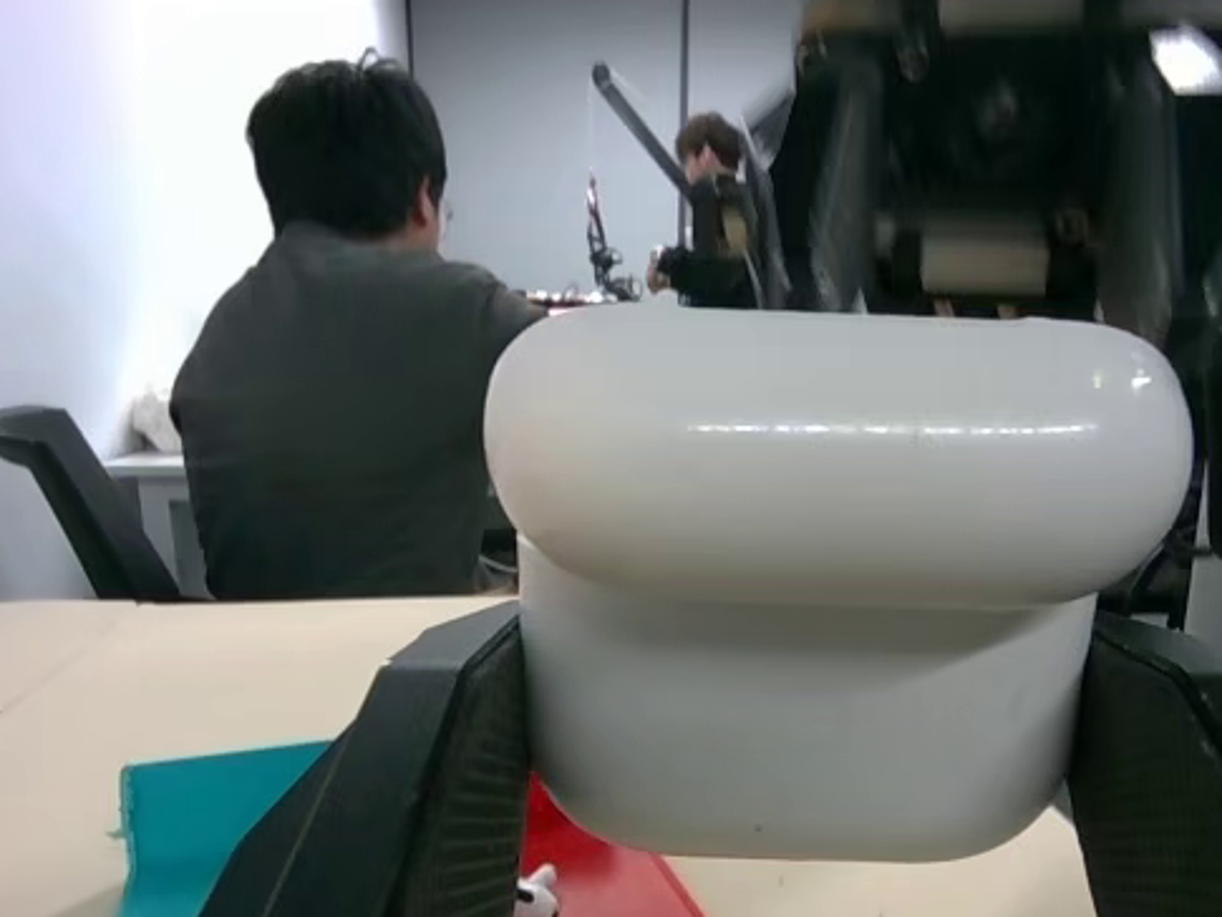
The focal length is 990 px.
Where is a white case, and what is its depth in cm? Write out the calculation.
Position in the image: (842, 608)
Edges: (523, 574), (1092, 598)
Span in the image = √((1092 - 523)² + (598 - 574)²) = 570 px
Real span ≈ 4.8 cm
Distance = focal length × real span / span in the image = 990 × 4.8 / 570 = 8.3 cm
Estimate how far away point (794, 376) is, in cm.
7.4
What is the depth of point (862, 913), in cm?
31.6
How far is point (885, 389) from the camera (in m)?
0.073
